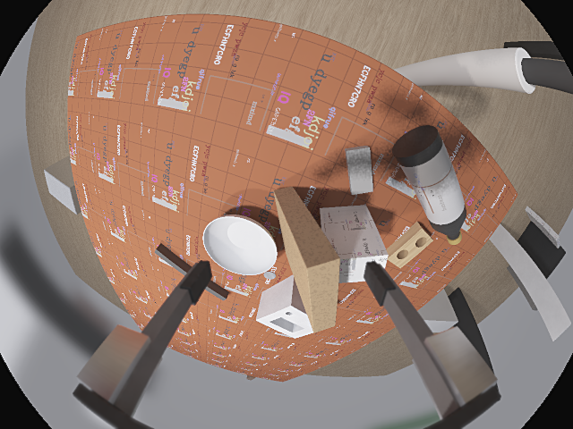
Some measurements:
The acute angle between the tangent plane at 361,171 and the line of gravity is 90 deg.
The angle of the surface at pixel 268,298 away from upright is 0 deg.
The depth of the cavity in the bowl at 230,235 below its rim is 0.035 m.
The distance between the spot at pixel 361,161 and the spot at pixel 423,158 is 0.084 m.
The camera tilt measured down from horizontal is 57 deg.
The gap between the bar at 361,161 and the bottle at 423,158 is 0.030 m.
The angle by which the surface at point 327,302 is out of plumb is 72 deg.
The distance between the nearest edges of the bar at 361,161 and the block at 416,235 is 0.116 m.
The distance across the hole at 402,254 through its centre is 0.024 m.
